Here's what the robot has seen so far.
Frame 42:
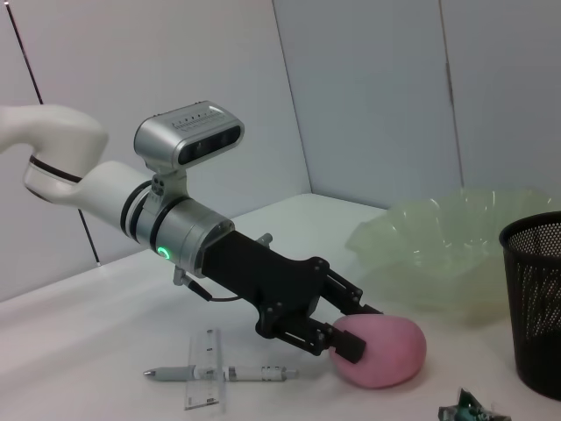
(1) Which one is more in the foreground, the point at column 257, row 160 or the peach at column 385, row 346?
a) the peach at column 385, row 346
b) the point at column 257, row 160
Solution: a
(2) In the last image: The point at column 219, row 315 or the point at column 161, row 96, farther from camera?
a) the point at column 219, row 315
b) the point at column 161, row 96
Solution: b
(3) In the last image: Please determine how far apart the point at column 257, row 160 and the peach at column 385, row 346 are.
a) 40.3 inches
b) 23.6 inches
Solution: b
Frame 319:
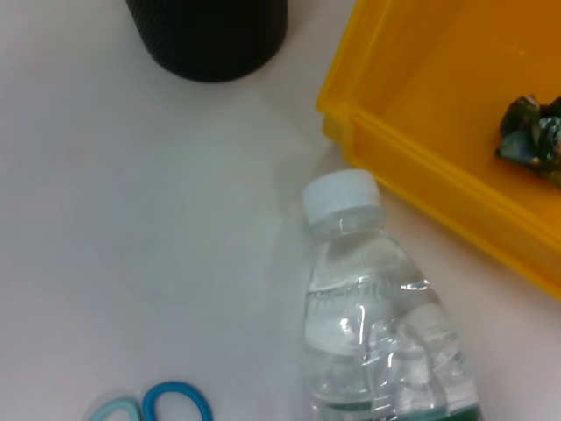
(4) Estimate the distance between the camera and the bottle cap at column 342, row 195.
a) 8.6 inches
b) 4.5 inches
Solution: a
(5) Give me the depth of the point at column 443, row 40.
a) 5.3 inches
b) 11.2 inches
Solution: b
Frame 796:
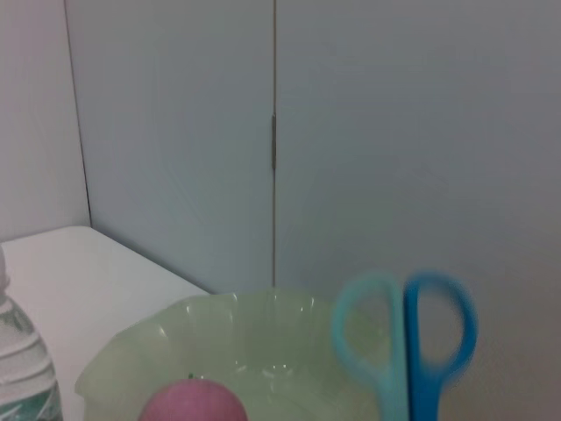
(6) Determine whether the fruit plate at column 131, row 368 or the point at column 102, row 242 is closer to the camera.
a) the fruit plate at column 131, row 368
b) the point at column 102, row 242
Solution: a
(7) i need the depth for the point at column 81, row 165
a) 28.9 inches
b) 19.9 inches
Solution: a
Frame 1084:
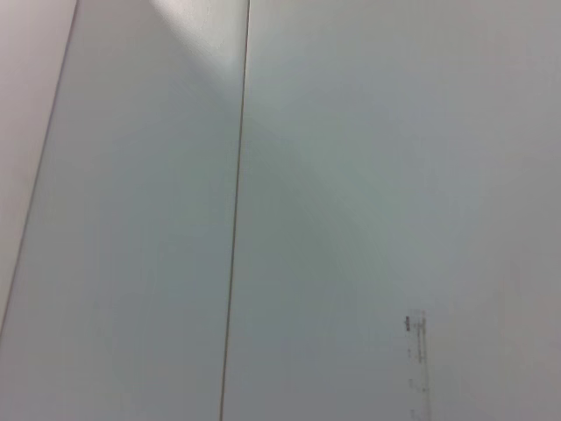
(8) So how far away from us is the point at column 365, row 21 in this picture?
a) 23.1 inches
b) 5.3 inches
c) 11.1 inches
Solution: a
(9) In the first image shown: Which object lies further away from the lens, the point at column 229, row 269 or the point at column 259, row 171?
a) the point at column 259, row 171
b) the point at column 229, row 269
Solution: a
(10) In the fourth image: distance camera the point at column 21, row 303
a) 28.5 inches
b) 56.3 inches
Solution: a
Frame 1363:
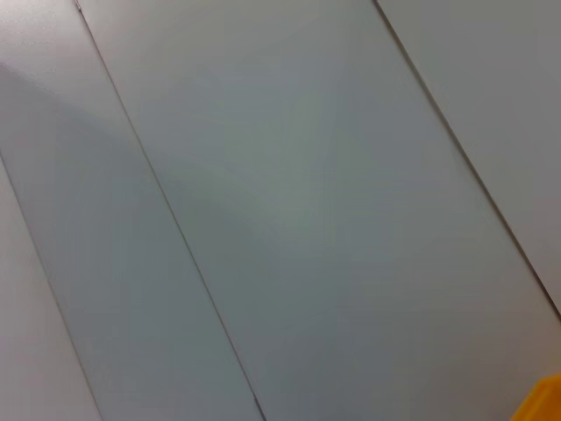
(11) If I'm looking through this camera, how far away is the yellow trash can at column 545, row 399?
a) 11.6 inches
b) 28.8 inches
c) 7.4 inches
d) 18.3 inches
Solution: d
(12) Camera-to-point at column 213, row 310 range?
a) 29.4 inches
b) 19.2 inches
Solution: a
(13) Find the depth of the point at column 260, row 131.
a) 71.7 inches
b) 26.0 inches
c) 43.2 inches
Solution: b
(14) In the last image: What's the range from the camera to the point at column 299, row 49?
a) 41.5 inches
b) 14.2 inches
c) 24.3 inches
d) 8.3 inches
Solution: c
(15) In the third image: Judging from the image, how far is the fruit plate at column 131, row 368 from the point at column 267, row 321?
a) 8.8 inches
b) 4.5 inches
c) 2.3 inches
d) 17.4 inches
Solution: b
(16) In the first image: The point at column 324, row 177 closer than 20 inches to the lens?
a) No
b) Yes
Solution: a
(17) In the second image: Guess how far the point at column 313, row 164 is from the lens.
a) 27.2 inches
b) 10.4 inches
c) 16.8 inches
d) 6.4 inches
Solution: b
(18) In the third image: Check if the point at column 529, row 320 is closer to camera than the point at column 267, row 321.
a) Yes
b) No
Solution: a
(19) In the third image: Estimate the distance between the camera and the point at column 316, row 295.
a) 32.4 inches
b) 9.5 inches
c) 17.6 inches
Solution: c
